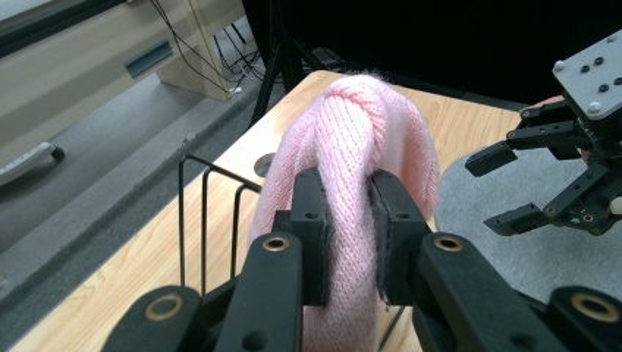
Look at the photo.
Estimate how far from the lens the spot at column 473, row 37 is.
About 114 centimetres.
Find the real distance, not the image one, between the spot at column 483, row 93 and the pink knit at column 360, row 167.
Roughly 140 centimetres.
